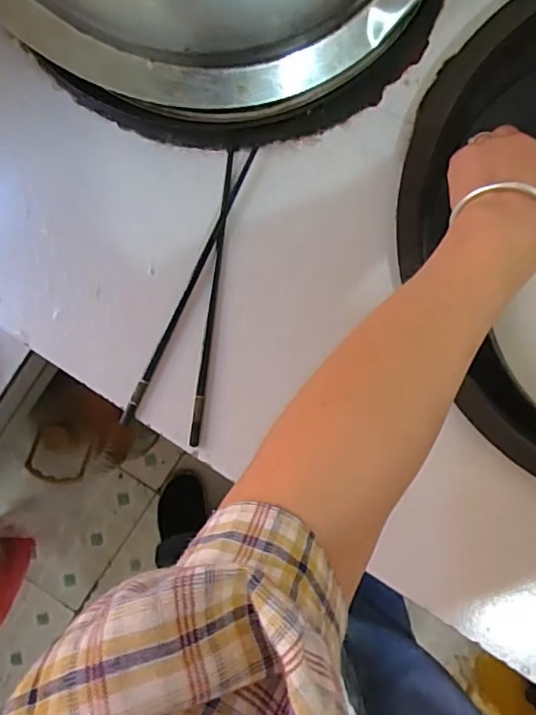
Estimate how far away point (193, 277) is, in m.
0.43
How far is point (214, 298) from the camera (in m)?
0.43
